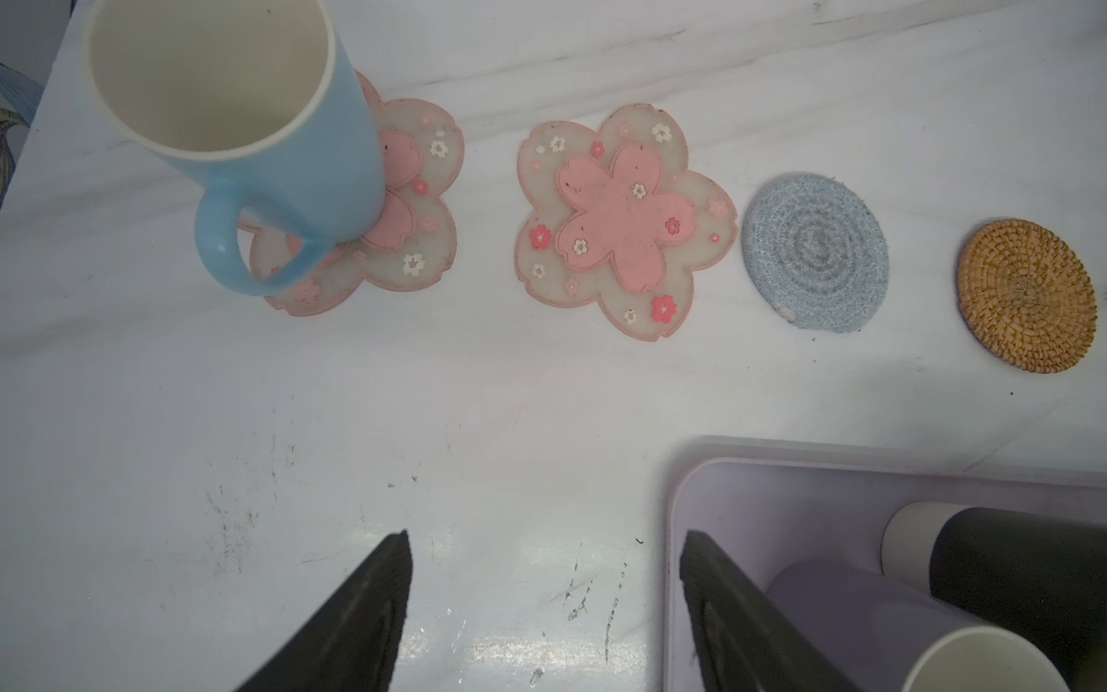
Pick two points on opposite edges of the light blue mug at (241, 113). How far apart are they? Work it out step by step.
Real span ≈ 7.1 cm
Edges: (166, 162), (343, 48)
Apparent span = √((343 − 166)² + (162 − 48)²) = 211 px
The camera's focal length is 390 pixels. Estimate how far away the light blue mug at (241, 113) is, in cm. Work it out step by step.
Depth = focal length × real span / apparent span = 390 × 7.1 / 211 = 13.1 cm
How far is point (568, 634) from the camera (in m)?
0.22
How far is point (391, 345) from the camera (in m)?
0.23
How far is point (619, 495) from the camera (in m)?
0.23
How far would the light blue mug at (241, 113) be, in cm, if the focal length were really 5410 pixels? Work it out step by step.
Depth = focal length × real span / apparent span = 5410 × 7.1 / 211 = 182.0 cm
